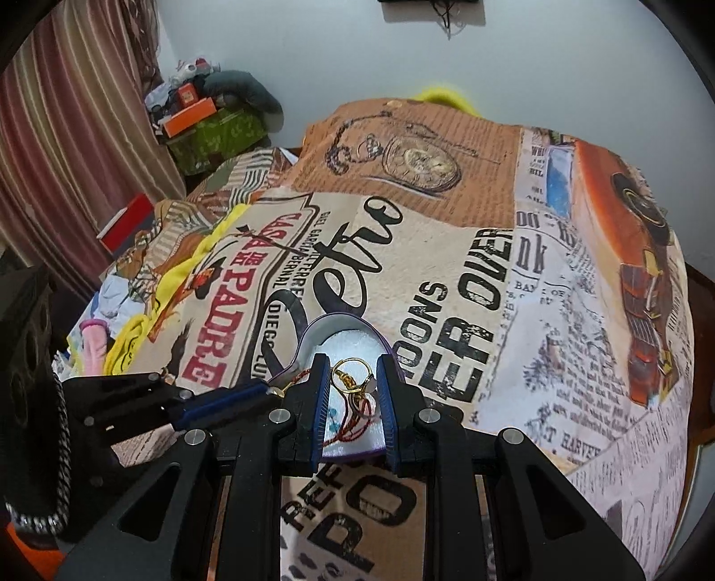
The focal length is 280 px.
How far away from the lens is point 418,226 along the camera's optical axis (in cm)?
29.5

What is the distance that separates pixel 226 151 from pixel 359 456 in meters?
1.552

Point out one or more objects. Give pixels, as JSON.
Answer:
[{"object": "gold ring", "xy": [351, 378]}]

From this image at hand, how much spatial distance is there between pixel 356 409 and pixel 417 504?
70 millimetres

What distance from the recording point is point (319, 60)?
969mm

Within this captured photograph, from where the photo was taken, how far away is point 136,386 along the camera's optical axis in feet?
0.380

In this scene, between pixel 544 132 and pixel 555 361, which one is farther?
pixel 544 132

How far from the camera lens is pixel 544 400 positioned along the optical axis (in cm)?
13.7

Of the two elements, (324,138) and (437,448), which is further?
(324,138)

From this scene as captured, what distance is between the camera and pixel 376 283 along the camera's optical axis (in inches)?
9.12

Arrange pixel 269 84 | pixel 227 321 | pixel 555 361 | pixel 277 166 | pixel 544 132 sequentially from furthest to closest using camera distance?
pixel 269 84 > pixel 277 166 > pixel 544 132 > pixel 227 321 > pixel 555 361

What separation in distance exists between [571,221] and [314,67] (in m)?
1.329

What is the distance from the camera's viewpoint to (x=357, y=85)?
1033mm

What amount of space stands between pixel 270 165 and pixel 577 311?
36.17 inches

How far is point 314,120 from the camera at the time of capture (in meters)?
1.290

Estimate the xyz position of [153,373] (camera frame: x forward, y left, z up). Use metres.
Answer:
(0.130, 0.117, -0.047)

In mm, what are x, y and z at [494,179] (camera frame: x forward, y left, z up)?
(391, -248, 196)

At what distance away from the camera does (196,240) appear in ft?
2.209
